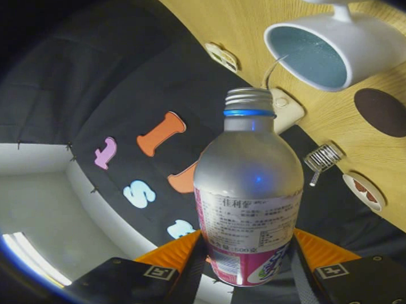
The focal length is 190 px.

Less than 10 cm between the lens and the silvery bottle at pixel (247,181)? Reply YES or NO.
YES
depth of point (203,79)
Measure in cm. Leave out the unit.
88.2
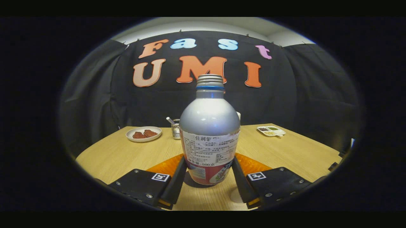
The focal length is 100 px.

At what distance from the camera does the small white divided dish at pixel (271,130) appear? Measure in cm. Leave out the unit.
57.7
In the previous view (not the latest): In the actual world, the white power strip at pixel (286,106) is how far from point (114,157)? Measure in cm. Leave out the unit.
100.8
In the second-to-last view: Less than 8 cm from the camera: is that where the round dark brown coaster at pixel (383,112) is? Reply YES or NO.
NO
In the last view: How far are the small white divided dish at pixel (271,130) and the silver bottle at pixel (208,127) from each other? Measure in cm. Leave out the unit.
65.2
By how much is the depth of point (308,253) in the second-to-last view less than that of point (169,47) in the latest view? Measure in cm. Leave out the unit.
58.5
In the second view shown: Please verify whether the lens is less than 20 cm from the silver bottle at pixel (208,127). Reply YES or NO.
YES
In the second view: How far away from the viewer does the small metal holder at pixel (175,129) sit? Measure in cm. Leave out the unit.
49.6
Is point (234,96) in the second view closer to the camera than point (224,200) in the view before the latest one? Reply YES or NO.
NO
